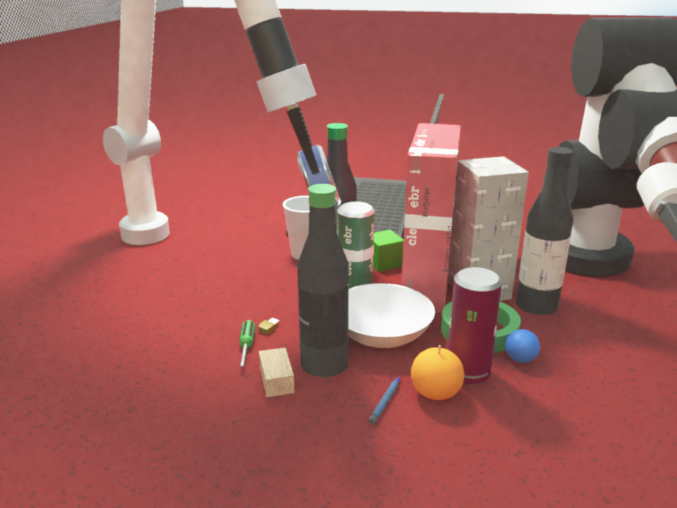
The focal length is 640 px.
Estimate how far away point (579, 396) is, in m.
0.74
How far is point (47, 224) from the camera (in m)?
1.20
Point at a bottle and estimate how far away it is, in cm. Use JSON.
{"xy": [546, 239], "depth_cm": 85.3}
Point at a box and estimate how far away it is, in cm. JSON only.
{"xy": [430, 210], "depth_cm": 84.5}
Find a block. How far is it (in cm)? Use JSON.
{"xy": [387, 250], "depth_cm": 101.1}
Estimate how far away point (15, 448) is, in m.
0.67
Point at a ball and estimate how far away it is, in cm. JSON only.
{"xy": [522, 346], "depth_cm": 77.7}
